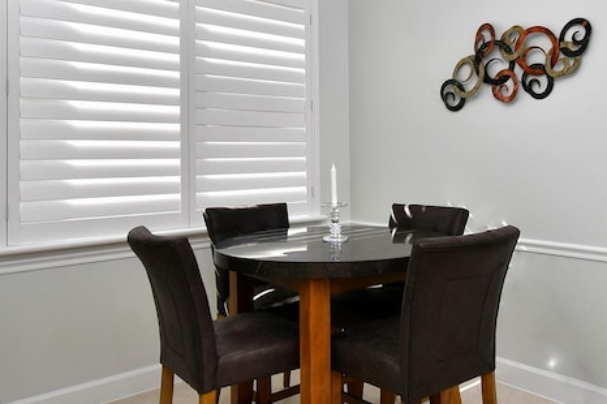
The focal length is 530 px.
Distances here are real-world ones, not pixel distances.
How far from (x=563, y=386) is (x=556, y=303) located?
43 centimetres

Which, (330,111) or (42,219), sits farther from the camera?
(330,111)

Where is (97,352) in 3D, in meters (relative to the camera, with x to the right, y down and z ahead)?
(-1.10, 0.80, 2.84)

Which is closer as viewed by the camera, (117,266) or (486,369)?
(486,369)

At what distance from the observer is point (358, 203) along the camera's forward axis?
3892mm

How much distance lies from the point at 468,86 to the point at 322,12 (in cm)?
125

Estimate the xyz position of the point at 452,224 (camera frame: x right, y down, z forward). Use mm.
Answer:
(706, 108, 2499)

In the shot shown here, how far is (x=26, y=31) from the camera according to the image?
2630 mm

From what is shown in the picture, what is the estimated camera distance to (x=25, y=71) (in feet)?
8.61

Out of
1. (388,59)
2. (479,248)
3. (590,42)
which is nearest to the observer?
(479,248)

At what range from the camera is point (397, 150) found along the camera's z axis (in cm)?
356

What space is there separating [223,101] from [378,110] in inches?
42.7

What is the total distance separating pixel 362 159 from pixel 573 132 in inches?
59.5

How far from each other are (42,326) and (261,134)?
168 centimetres

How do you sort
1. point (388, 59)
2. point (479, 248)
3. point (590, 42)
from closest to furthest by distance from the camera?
point (479, 248)
point (590, 42)
point (388, 59)

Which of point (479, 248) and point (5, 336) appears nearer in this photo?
point (479, 248)

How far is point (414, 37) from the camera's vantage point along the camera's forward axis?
344 cm

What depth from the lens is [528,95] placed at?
110 inches

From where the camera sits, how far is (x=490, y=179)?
300cm

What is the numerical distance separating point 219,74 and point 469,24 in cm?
150

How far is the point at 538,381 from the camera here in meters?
2.78

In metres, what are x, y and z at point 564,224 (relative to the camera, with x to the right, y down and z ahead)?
(1.33, 0.12, 2.68)

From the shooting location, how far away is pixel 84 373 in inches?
110
